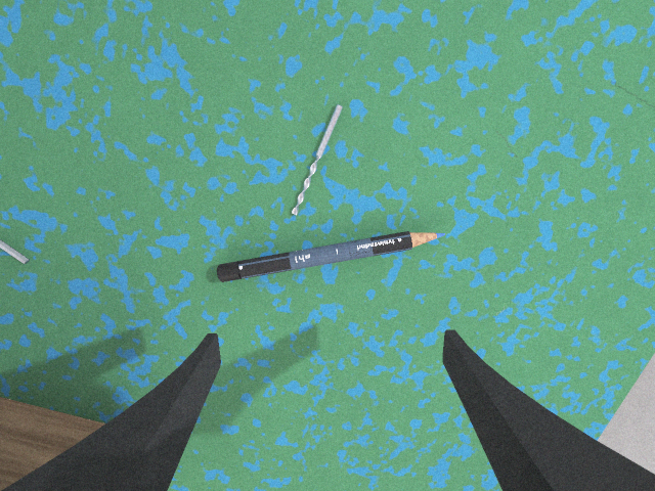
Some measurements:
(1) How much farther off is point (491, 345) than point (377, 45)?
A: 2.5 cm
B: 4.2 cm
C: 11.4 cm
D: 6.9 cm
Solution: B
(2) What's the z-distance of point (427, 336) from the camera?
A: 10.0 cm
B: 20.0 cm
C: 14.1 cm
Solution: B
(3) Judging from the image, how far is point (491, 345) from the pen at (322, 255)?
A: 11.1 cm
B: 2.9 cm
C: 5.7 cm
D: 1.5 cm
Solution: A
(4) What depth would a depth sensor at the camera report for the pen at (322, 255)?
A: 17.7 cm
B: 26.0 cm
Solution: A
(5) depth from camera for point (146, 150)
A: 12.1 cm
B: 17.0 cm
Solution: B
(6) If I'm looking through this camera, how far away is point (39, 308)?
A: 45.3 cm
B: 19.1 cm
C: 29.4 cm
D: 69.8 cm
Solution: B
